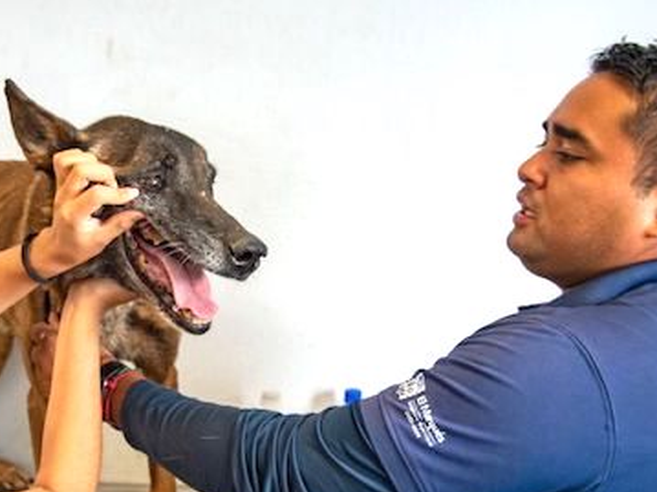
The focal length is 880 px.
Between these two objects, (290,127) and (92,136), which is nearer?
(92,136)

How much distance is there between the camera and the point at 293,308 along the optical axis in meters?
2.17

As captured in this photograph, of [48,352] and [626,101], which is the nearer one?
[626,101]

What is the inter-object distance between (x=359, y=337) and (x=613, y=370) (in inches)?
43.7

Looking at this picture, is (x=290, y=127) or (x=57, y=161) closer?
(x=57, y=161)

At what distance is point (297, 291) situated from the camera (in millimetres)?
2167

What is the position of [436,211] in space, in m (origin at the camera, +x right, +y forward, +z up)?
(0.25, 2.15, 0.08)

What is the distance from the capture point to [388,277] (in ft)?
7.16

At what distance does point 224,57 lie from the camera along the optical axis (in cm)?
203

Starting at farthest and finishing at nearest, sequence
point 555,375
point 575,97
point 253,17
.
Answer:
1. point 253,17
2. point 575,97
3. point 555,375

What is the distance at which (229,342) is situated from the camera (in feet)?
7.13

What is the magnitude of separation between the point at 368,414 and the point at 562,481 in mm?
241

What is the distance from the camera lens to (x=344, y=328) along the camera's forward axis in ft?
7.22

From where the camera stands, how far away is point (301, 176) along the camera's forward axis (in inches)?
82.7

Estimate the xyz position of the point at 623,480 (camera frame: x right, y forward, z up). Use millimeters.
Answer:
(359, 1149, -292)

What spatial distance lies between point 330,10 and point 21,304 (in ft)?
3.13

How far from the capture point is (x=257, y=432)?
1.18m

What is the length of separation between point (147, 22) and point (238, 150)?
14.2 inches

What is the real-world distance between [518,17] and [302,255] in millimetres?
711

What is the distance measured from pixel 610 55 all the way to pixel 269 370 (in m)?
1.18

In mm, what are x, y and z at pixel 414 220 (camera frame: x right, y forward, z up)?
(196, 2154, 58)

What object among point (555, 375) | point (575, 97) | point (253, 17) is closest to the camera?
point (555, 375)

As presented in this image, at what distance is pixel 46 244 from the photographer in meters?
1.27
